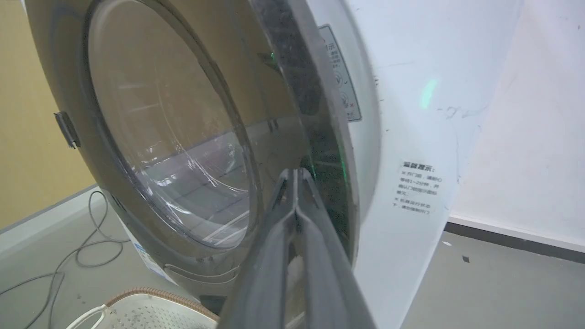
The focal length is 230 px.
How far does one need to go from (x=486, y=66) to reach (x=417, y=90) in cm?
4.1

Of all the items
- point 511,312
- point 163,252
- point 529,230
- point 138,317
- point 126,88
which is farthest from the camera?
point 529,230

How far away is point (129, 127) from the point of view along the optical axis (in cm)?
34.9

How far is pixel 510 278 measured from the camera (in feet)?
1.929

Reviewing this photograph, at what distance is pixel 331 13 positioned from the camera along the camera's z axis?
17.1 cm

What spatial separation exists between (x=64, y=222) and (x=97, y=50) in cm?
95.9

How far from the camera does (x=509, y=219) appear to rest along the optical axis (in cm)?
65.5

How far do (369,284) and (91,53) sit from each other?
1.512 ft

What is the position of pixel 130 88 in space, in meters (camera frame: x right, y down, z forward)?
(-0.228, -0.107, 0.311)

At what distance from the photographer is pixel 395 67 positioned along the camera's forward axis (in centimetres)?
15.9

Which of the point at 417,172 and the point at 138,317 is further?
the point at 138,317

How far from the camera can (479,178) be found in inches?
24.99

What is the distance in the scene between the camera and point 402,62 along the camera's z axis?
0.509ft

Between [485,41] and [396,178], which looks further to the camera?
[396,178]

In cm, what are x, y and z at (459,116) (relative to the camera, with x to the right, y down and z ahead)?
(11.9, -3.3, 15.6)

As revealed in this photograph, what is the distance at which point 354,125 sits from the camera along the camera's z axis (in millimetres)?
208

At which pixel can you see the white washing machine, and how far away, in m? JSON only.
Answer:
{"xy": [401, 114], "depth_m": 0.171}

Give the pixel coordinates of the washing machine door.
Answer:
(173, 136)

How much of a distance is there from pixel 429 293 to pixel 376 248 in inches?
19.23
